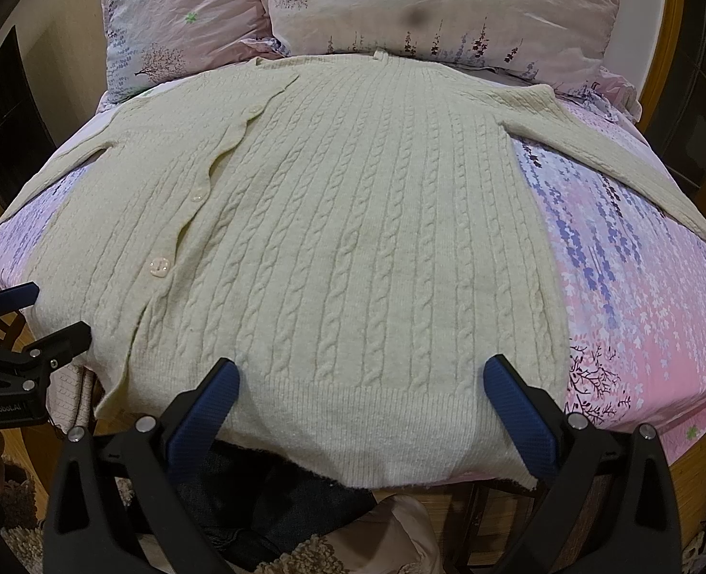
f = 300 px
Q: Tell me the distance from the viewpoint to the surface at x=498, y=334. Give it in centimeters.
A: 11.4 cm
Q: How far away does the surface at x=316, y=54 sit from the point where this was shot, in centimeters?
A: 34.4 cm
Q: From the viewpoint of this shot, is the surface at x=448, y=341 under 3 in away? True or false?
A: false
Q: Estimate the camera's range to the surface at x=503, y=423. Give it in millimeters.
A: 86 mm
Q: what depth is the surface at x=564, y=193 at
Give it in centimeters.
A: 17.4 cm
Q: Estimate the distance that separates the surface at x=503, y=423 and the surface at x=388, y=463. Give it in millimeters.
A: 45 mm
